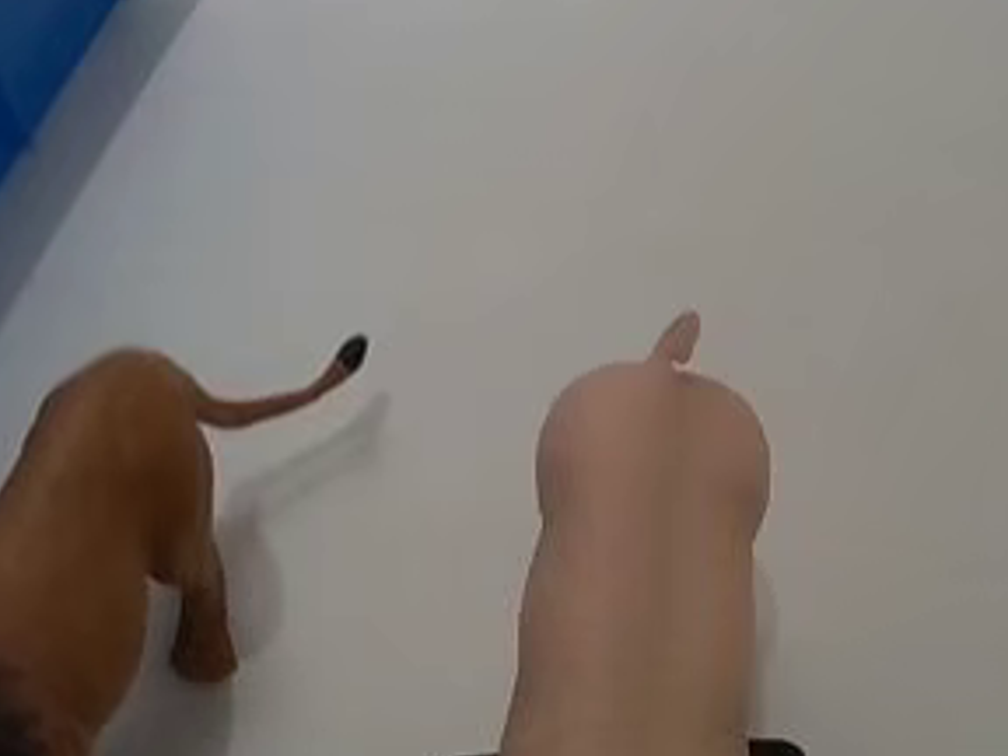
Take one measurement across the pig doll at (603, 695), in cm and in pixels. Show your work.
Real size ≈ 2.9 cm
Edge pixels: (513, 691), (754, 703)
Size in pixels = √((754 - 513)² + (703 - 691)²) = 241 px
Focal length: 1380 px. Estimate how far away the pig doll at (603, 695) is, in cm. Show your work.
Depth = focal length · real size / size in pixels = 1380 · 2.9 / 241 = 16.6 cm
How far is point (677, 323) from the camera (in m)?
0.241
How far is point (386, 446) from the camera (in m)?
0.226
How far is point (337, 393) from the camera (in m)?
0.232
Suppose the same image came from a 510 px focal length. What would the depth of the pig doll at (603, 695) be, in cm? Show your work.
Depth = focal length · real size / size in pixels = 510 · 2.9 / 241 = 6.1 cm
